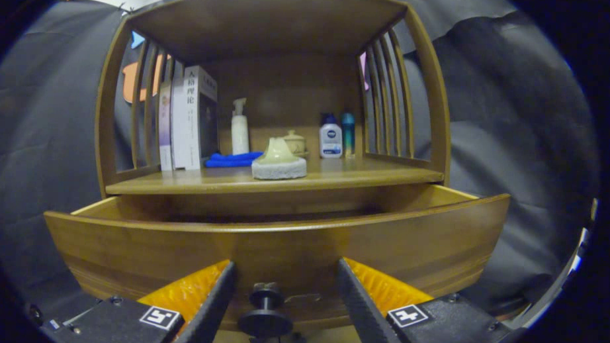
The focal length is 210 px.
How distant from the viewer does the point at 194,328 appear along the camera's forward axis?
0.054 m

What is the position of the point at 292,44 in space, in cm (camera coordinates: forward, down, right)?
(48.0, -40.0, -2.6)

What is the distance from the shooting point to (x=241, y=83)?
1.810 ft

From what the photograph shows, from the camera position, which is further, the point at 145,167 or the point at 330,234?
the point at 145,167

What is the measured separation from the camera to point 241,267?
0.134 metres

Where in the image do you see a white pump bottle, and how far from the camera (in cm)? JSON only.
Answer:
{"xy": [240, 128], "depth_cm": 52.7}

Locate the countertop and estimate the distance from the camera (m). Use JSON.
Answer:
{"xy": [280, 179], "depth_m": 0.266}

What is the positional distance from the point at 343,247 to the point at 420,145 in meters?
0.892

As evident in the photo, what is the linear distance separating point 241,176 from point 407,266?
254mm

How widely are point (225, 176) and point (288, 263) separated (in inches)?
8.39

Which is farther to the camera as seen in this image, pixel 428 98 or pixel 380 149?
pixel 380 149

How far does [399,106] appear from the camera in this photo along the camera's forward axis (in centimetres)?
40.3

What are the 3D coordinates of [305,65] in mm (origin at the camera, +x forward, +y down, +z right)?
(563, -365, 8)

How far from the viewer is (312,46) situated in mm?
502

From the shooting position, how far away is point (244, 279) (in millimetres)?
135

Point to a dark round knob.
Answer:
(265,316)

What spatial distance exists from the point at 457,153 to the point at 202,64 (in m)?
1.006

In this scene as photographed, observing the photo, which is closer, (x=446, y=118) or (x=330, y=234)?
(x=330, y=234)

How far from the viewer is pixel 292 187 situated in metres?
0.251

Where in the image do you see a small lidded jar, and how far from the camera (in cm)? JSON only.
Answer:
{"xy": [294, 142], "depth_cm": 51.8}

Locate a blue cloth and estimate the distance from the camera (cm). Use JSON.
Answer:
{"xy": [231, 159], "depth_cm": 43.8}

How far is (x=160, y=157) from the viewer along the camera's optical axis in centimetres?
40.4
